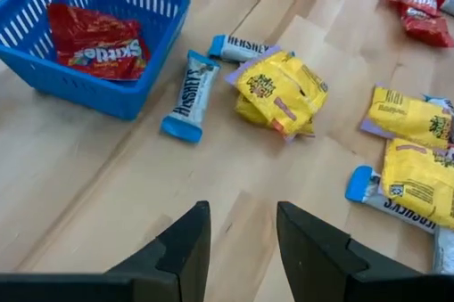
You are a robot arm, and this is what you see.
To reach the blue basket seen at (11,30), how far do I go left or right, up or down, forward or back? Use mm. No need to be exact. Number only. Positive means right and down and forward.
[-157, -75, +124]
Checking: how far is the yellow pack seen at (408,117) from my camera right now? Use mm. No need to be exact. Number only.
271
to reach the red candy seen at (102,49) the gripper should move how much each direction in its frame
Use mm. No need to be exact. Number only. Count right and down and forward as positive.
[-110, -63, +166]
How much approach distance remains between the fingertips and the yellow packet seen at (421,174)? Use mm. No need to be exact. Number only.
123
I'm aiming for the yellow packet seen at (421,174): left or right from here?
right
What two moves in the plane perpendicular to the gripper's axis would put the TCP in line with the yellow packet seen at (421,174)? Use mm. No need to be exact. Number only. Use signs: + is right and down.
[+157, +34]
